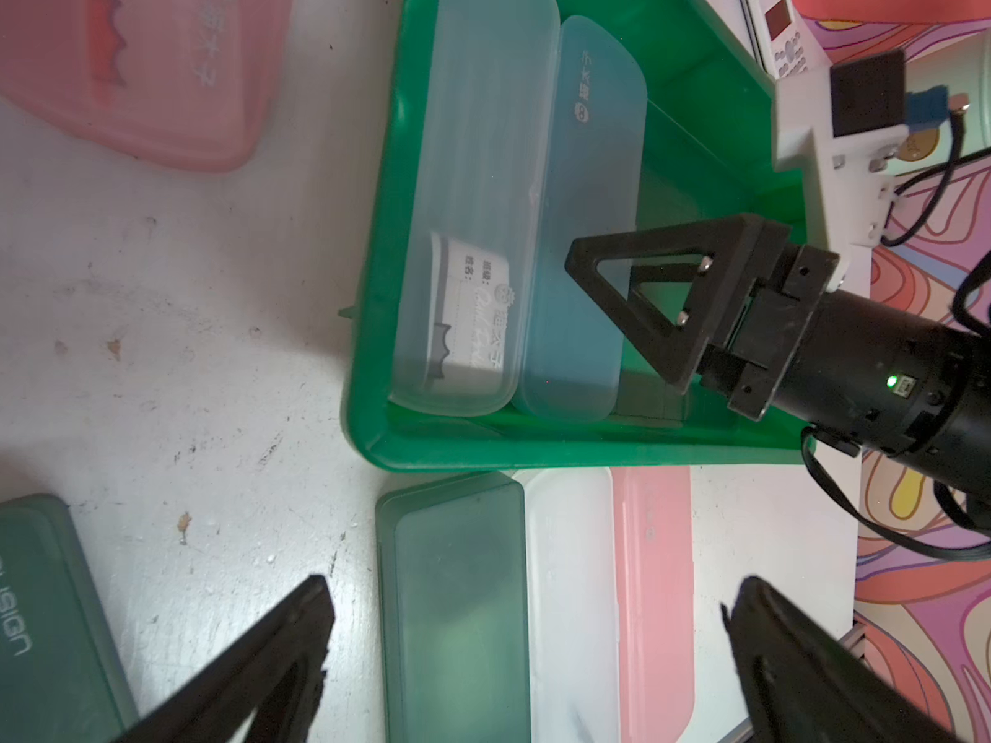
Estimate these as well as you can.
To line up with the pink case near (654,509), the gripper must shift right.
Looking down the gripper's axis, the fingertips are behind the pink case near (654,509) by 15.4 centimetres.
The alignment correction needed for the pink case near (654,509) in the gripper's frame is 8.7 centimetres to the right and 12.7 centimetres down.
